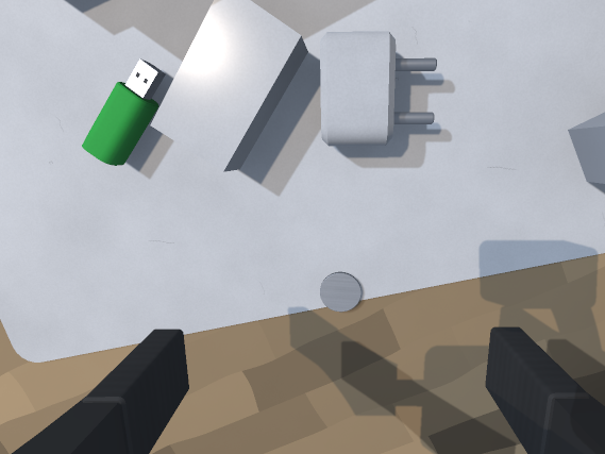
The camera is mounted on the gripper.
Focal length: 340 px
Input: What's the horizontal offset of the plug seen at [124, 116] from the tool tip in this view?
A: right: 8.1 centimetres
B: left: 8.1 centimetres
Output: B
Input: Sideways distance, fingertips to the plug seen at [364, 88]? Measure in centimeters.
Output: Right: 0.9 centimetres
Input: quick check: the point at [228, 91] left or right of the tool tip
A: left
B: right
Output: A
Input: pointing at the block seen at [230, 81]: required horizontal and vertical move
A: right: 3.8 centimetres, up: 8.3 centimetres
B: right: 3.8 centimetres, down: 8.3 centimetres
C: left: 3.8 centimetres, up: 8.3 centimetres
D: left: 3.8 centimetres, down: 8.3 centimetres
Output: C
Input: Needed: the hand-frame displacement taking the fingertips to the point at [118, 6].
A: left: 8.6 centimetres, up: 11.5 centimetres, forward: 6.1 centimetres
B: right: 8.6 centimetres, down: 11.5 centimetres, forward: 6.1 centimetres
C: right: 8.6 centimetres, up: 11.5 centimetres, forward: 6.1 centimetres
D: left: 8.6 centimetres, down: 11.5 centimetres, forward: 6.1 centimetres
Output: A
